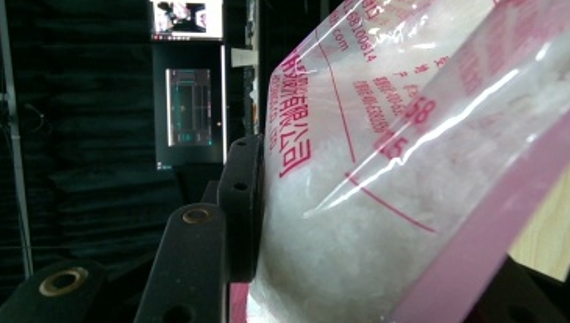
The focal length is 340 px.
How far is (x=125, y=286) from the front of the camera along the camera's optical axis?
0.07m

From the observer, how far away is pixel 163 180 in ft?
6.77

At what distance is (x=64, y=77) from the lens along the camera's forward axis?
6.365 ft

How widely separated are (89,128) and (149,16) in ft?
2.59

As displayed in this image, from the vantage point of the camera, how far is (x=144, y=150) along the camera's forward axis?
2031mm

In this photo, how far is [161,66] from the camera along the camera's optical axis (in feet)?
5.48

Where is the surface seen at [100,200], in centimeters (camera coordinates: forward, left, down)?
(205.3, 112.6, 23.9)

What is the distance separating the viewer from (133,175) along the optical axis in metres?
2.05

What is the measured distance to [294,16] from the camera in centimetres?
123.5

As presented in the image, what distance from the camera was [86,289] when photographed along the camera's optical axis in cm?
5.7

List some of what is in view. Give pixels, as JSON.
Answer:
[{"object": "bag", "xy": [422, 172]}]

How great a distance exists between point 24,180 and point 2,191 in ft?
0.49

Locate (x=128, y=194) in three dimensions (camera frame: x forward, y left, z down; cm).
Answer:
(206.2, 95.6, 20.1)

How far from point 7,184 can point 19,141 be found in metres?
0.28

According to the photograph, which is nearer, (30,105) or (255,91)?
(255,91)

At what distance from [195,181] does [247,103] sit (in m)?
0.51

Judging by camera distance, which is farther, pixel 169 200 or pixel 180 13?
pixel 169 200

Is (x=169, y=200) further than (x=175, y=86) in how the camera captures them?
Yes
